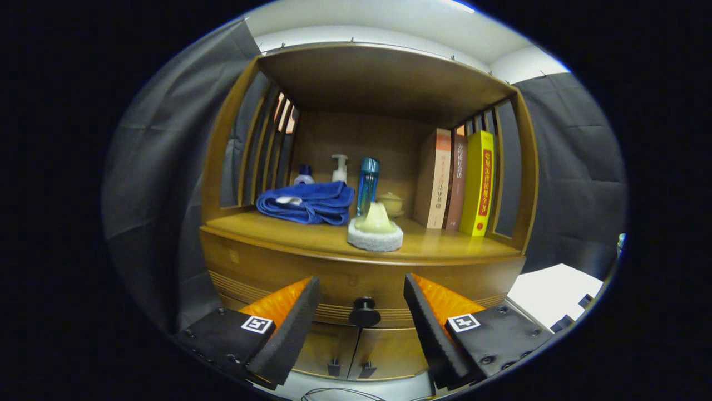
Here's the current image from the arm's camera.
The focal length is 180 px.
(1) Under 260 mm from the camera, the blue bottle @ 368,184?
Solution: no
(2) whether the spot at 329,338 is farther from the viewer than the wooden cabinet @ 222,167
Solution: no
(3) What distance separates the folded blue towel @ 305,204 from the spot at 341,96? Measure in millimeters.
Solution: 392 mm
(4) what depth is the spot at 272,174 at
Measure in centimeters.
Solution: 46.2 cm
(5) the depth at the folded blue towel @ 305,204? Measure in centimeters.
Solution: 32.5 cm
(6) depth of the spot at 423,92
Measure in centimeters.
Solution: 36.4 cm
